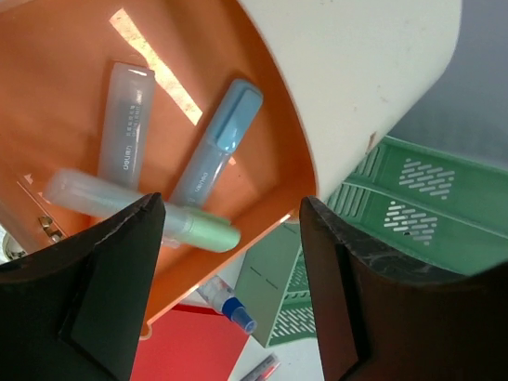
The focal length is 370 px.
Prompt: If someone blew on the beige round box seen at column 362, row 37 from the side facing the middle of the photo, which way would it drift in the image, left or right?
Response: right

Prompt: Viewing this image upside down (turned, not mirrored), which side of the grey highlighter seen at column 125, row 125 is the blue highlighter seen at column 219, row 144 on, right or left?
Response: left

